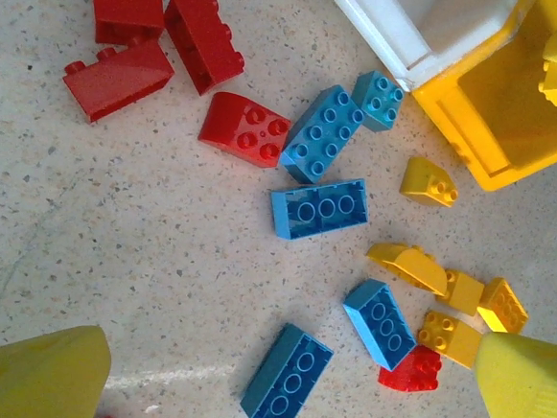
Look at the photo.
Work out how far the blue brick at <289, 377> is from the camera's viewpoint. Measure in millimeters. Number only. 242
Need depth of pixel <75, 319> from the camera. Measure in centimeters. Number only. 20.6
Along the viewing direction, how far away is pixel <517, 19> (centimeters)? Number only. 23.5
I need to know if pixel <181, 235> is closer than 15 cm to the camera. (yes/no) no
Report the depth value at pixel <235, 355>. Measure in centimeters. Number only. 24.9
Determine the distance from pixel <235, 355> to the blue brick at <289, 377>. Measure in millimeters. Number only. 38
